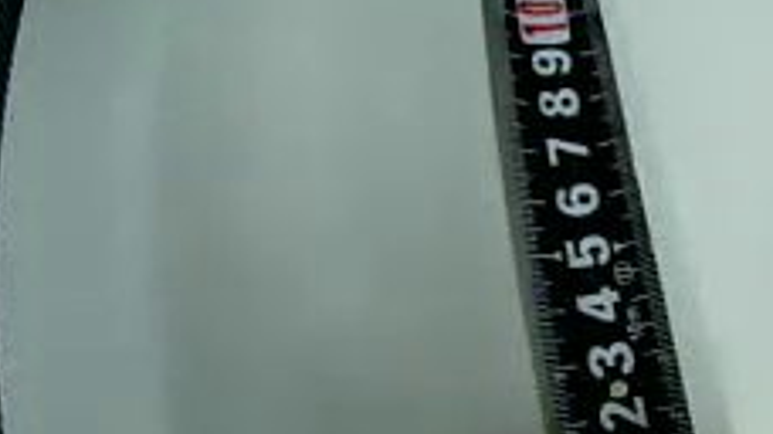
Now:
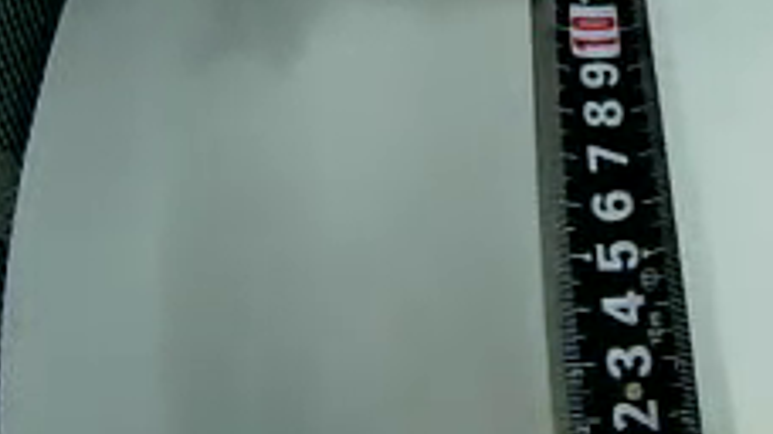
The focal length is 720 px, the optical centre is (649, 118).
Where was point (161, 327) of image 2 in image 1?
[138, 193]
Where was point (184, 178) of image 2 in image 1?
[156, 55]
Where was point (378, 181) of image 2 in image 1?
[333, 22]
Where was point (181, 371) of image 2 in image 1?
[157, 229]
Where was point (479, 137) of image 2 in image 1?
out of view
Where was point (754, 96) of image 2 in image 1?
out of view
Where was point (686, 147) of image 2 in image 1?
out of view
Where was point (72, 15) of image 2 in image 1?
out of view
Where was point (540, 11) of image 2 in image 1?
out of view
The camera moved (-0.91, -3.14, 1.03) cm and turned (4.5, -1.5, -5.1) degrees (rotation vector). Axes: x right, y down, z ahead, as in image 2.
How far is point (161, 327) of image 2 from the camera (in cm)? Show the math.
Same point in image 1: (138, 193)
Lens distortion: too large to triangulate
Estimated depth: about 13.9 cm
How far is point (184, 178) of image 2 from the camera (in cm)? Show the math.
Same point in image 1: (156, 55)
Lens distortion: too large to triangulate
Estimated depth: about 15.6 cm
